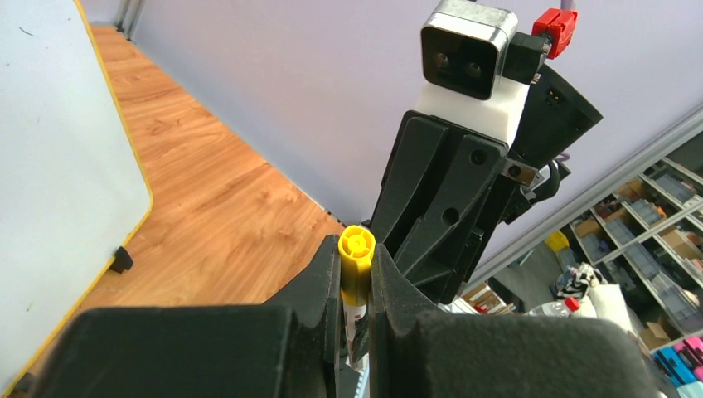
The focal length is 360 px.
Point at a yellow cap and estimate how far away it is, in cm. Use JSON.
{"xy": [357, 240], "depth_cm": 12.4}
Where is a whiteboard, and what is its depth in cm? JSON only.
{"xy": [74, 192], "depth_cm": 36.1}
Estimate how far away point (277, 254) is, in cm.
63.9
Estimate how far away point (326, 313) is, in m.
0.07
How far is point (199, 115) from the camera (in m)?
0.76
